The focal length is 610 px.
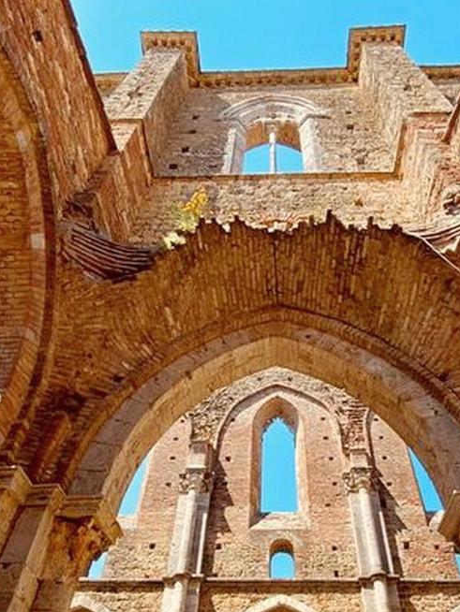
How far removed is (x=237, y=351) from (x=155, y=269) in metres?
1.04

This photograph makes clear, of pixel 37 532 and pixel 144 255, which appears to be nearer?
pixel 37 532

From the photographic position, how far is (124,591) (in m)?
11.3

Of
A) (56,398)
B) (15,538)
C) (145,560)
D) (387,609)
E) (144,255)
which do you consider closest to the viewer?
(15,538)

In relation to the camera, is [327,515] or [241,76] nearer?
[327,515]

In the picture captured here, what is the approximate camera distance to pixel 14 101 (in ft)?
17.4

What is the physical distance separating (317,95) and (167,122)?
440cm

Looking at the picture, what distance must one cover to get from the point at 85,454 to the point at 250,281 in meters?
2.20

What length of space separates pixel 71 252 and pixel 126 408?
152cm

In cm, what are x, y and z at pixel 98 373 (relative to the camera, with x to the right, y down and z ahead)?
(-110, 59, 521)

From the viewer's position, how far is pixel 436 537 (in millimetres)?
12005

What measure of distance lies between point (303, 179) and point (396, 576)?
24.1 feet

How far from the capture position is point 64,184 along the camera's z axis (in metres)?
6.21

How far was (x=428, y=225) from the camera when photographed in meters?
6.13

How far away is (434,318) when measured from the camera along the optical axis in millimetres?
5266

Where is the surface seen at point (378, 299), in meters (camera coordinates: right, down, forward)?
(1.36, -0.04, 5.56)

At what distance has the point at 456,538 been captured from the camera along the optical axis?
4.15 m

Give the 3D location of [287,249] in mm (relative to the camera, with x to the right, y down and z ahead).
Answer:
(538, -497, 5741)

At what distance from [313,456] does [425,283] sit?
9.32 m

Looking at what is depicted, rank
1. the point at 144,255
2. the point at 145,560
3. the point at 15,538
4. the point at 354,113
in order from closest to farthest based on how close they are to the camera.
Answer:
the point at 15,538 < the point at 144,255 < the point at 145,560 < the point at 354,113

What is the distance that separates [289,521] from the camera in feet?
42.0

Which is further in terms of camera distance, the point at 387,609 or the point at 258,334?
the point at 387,609

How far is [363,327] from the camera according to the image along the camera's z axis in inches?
218
